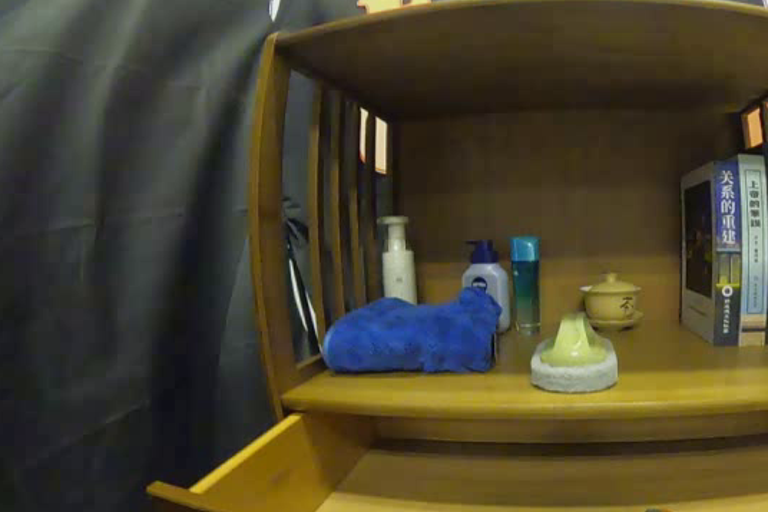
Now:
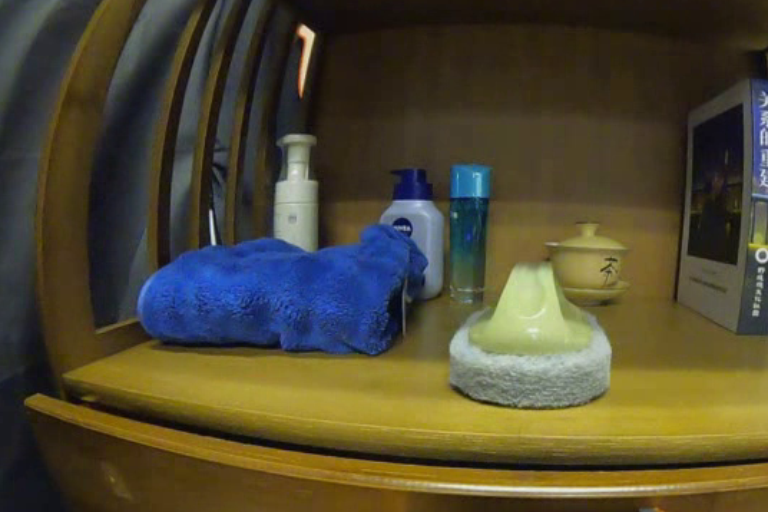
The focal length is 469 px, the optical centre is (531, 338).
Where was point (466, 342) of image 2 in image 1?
[539, 361]
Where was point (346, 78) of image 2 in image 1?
[416, 157]
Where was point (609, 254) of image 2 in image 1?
[626, 295]
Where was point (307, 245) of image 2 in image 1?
[411, 299]
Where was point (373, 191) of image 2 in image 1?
[451, 253]
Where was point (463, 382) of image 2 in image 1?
[539, 382]
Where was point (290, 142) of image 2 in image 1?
[389, 222]
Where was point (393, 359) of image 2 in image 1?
[495, 373]
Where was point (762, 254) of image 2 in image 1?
[727, 290]
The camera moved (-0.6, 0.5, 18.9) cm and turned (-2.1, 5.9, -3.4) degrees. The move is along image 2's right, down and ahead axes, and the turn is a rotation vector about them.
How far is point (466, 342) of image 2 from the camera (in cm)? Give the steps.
In image 1: (539, 361)
Lens distortion: small
With the camera's turn undone = (539, 361) rotated by (2.1, -5.9, 3.4) degrees = (490, 343)
Parallax in x = 490 - 466 = 24 px
Pixels from centre = 490 - 531 = -41 px
Depth = (focal length * move right - pixels from centre * move ahead) / parallax = (469 * (-0.6) - (-41) * 18.9) / 24 = (-281.4 - (-774.9)) / 24 = 493.5 / 24 = 20.6 cm
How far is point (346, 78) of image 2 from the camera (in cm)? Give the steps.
In image 1: (416, 157)
Lens distortion: too large to triangulate
Depth by eye: about 44.0 cm
